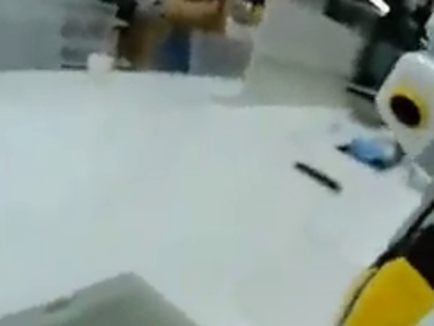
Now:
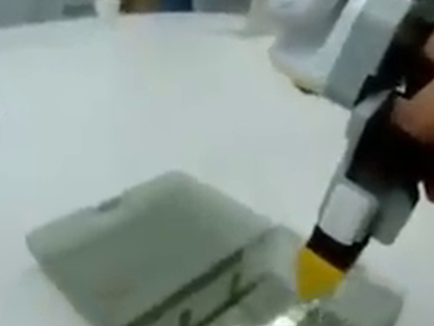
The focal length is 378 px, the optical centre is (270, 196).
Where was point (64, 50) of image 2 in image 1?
[51, 108]
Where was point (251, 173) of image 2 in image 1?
[215, 273]
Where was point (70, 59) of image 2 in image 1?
[54, 119]
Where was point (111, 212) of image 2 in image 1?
[60, 313]
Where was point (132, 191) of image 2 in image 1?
[83, 293]
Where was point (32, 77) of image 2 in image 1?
[13, 136]
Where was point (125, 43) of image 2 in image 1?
[113, 106]
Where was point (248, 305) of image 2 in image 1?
out of view
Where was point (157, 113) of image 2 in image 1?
[129, 194]
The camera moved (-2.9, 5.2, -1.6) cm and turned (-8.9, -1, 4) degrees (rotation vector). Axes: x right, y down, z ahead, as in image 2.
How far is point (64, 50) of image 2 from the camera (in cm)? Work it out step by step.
Same point in image 1: (51, 108)
Lens distortion: too large to triangulate
Depth ≈ 67.7 cm
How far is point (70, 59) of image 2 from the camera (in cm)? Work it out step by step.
Same point in image 1: (54, 119)
Lens distortion: too large to triangulate
Depth ≈ 63.6 cm
